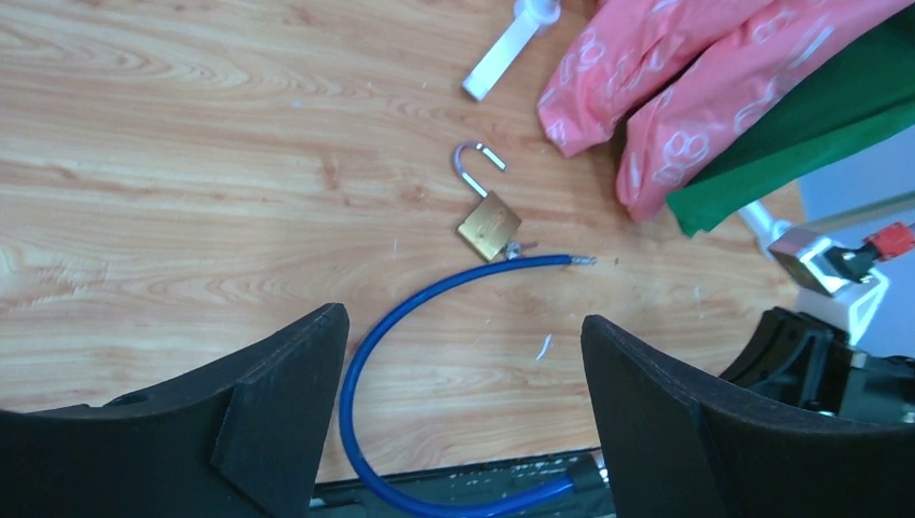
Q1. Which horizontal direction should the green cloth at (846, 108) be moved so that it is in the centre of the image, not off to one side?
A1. Left.

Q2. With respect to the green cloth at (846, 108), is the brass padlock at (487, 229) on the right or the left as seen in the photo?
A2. Left.

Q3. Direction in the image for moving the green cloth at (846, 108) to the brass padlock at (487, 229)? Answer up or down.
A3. Down.

